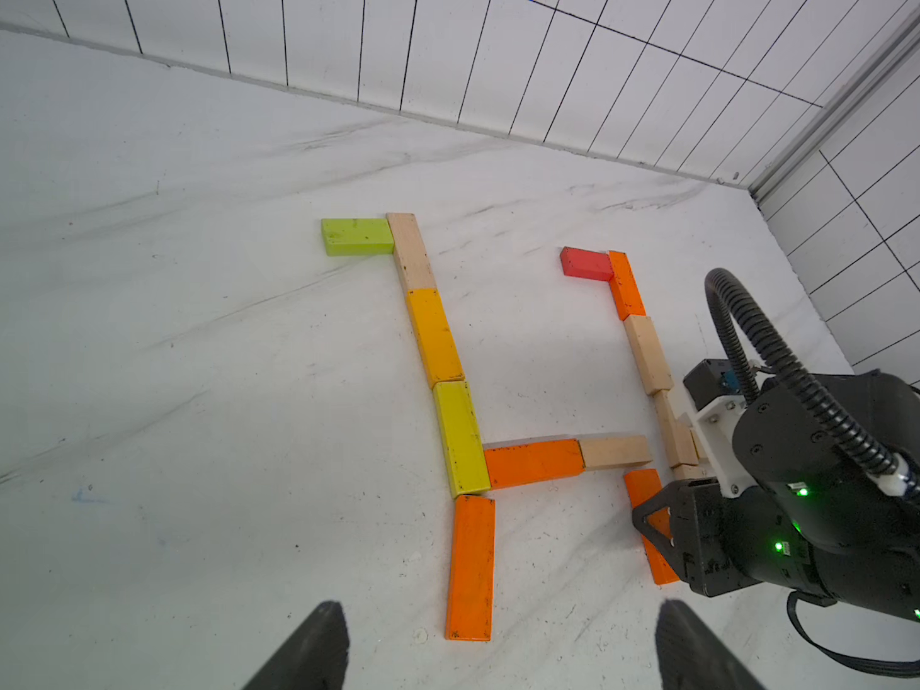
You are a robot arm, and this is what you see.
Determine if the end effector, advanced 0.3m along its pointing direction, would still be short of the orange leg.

No

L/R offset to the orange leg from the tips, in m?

0.016m to the left

